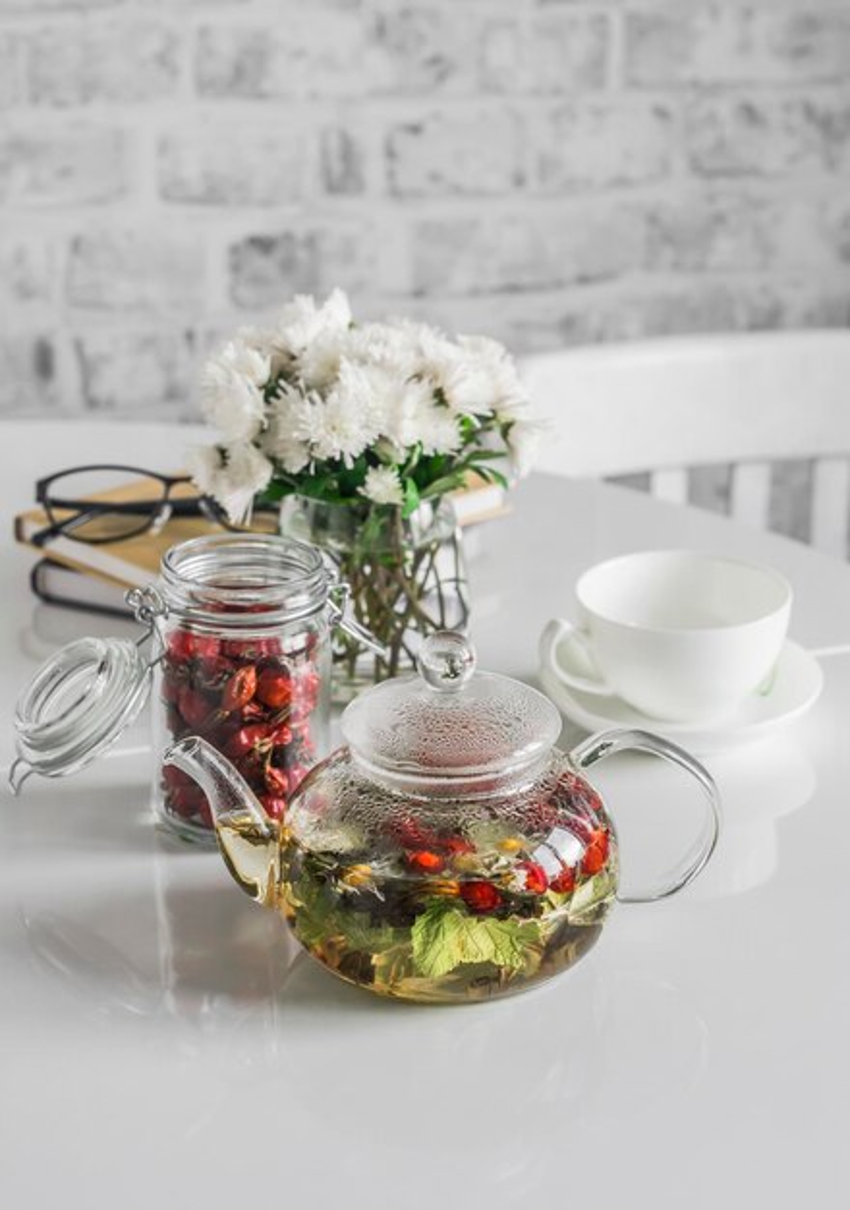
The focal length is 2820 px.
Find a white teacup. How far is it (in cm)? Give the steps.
Position in the image: (673, 633)
Opposite edges: (541, 646), (787, 621)
Size in pixels = √((787 - 541)² + (646 - 621)²) = 247 px
Actual size ≈ 11.9 cm
Depth = focal length · actual size / size in pixels = 2820 · 11.9 / 247 = 135.9 cm
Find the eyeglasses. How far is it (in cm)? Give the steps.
Position in the image: (118, 503)
Opposite edges: (41, 505), (269, 511)
Size in pixels = √((269 - 41)² + (511 - 505)²) = 228 px
Actual size ≈ 12.6 cm
Depth = focal length · actual size / size in pixels = 2820 · 12.6 / 228 = 155.8 cm
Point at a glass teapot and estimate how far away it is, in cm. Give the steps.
Position in the image: (439, 837)
Opposite edges: (219, 837), (717, 834)
Size in pixels = √((717 - 219)² + (837 - 834)²) = 498 px
Actual size ≈ 19.8 cm
Depth = focal length · actual size / size in pixels = 2820 · 19.8 / 498 = 112.1 cm
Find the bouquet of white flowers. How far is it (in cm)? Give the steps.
Position in the image: (364, 449)
Opposite edges: (271, 329), (464, 619)
Size in pixels = √((464 - 271)² + (619 - 329)²) = 348 px
Actual size ≈ 16.5 cm
Depth = focal length · actual size / size in pixels = 2820 · 16.5 / 348 = 133.7 cm
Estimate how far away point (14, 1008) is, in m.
1.143
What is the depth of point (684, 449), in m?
1.876
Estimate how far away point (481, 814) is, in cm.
111.7
